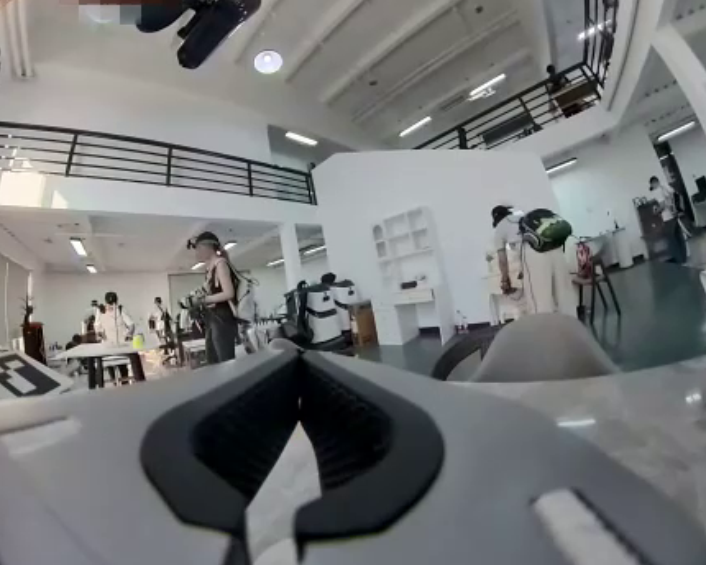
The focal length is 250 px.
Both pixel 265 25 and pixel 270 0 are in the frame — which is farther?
pixel 265 25

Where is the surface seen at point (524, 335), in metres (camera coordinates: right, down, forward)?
(0.508, 0.173, 0.700)

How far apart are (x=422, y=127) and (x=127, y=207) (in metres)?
8.54

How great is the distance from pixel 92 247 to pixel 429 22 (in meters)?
8.98

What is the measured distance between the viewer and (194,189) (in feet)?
10.38

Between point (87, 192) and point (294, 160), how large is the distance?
5.39 meters

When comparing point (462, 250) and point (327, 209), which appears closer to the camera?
point (462, 250)

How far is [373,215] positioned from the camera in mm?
4164

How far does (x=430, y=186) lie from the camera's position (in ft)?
11.47

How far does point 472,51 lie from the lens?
4608 millimetres

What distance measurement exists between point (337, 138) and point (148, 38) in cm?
526.3

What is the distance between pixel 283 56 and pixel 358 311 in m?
5.75

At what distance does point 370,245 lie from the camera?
4275 millimetres

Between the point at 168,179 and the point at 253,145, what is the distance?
2.07 metres

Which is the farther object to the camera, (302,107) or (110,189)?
(302,107)

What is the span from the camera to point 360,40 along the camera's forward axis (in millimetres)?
4045

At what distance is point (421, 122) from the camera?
6.82 metres

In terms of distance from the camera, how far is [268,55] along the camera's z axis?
2915 mm

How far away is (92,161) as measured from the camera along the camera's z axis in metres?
2.01

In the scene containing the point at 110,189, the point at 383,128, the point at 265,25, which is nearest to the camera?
the point at 110,189

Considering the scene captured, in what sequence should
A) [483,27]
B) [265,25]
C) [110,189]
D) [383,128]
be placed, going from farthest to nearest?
1. [383,128]
2. [483,27]
3. [265,25]
4. [110,189]

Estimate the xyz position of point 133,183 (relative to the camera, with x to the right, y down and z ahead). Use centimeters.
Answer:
(-305.5, -128.1, 242.7)

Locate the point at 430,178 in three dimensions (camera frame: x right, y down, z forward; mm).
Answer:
(1206, -1496, 3469)
